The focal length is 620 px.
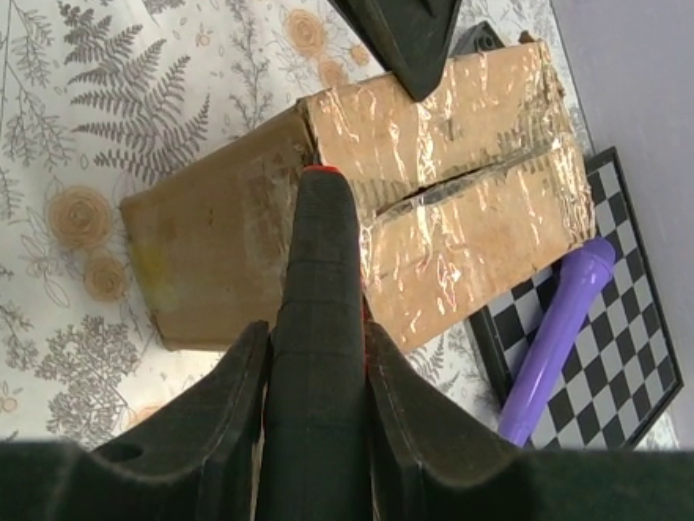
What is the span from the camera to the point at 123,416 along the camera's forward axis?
0.382 metres

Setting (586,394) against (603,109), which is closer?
(586,394)

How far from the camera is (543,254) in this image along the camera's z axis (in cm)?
30.4

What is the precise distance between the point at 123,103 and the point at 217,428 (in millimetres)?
364

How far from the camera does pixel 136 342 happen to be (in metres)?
0.391

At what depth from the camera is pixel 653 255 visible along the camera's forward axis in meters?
0.772

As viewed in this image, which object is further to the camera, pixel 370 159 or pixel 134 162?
pixel 134 162

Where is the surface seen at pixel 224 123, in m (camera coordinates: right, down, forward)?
(-0.089, -0.099, 0.443)

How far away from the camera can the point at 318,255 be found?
0.460 ft

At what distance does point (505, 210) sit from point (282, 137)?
111mm

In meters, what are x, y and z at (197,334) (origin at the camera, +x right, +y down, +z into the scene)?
(-0.086, 0.043, 0.354)

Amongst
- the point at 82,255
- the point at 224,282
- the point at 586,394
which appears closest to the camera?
the point at 224,282

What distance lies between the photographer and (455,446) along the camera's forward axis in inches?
3.06

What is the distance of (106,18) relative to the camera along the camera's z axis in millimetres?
397

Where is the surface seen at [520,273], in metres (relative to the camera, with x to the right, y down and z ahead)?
(0.081, 0.006, 0.293)

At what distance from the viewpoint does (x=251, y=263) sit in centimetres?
28.4

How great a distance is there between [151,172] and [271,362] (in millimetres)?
315

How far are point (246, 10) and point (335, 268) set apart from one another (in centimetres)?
38.6

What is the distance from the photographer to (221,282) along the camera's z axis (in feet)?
1.017

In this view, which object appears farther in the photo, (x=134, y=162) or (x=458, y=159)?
(x=134, y=162)

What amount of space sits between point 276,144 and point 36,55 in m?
0.217

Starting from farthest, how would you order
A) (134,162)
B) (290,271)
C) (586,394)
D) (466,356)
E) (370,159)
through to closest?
1. (586,394)
2. (466,356)
3. (134,162)
4. (370,159)
5. (290,271)

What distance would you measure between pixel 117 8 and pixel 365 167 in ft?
0.855
